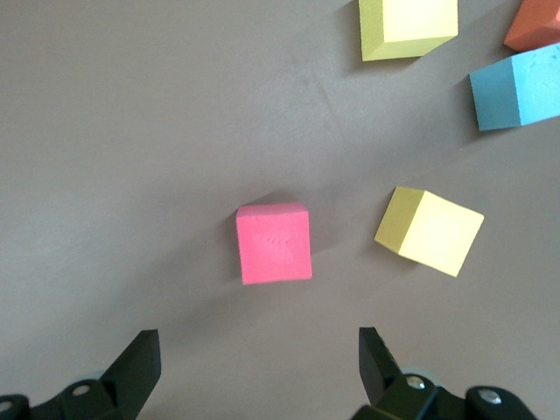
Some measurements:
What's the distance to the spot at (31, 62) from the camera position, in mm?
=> I'd estimate 312 millimeters.
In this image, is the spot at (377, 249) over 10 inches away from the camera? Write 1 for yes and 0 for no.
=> 1
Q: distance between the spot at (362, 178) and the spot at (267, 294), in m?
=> approx 0.157 meters
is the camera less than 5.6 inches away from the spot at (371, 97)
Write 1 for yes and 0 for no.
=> 0
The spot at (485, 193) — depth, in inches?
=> Close to 14.1 inches.
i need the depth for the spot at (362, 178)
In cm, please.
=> Approximately 34.8 centimeters.
